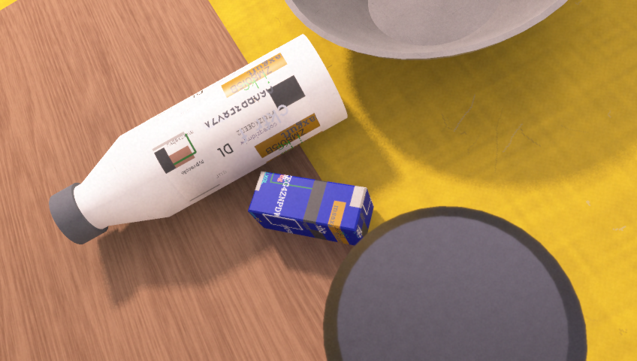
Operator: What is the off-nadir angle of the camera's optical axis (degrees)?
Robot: 29 degrees
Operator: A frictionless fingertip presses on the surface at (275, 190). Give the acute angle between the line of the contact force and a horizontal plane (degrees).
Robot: 90 degrees
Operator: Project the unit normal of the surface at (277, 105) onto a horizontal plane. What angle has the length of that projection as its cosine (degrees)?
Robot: 49 degrees
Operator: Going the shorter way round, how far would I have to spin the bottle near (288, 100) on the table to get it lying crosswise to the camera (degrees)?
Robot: 26 degrees
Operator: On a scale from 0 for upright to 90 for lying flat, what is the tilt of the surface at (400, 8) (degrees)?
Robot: 90 degrees
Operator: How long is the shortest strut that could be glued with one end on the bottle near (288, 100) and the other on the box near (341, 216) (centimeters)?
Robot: 0.7 centimeters
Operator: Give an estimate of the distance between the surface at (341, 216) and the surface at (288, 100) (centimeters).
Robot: 6.2 centimeters
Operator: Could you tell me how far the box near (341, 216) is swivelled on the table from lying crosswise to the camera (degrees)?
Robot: 16 degrees
